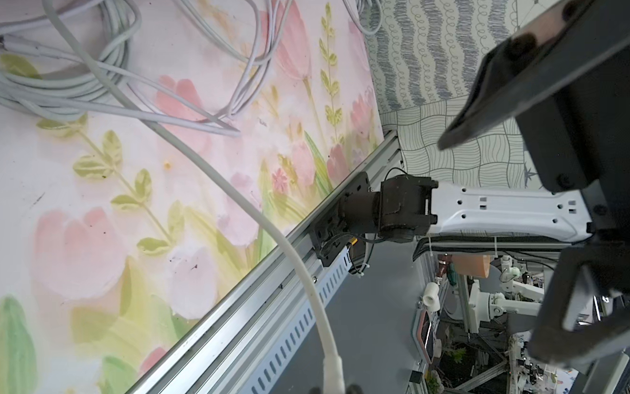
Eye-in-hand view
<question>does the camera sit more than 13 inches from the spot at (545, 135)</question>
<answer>nope</answer>
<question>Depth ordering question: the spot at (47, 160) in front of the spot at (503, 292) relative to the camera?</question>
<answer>yep</answer>
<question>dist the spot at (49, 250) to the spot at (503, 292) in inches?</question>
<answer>55.5 inches</answer>
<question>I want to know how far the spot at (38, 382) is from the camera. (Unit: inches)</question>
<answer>8.5 inches</answer>
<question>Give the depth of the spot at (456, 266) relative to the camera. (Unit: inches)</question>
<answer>38.6 inches</answer>
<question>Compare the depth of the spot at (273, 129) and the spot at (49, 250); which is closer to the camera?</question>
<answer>the spot at (49, 250)</answer>
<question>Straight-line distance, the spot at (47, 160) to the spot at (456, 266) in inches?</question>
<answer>39.7 inches</answer>
